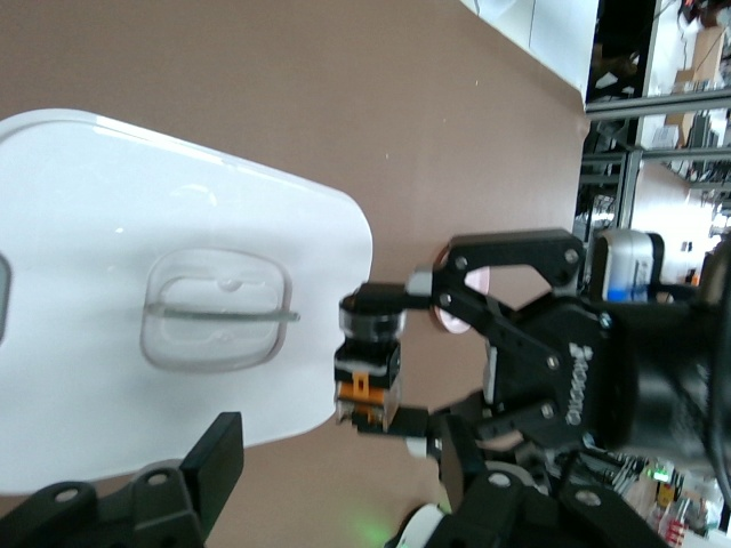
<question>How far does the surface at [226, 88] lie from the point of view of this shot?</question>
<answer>The surface at [226, 88] appears at a camera distance of 18.8 in.</answer>
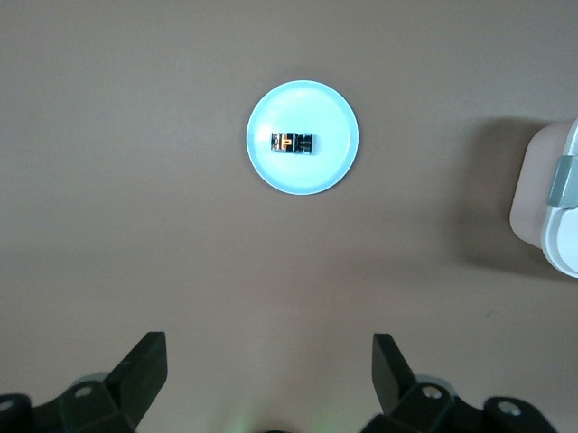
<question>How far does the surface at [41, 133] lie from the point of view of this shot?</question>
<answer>The surface at [41, 133] appears at a camera distance of 24.6 in.</answer>
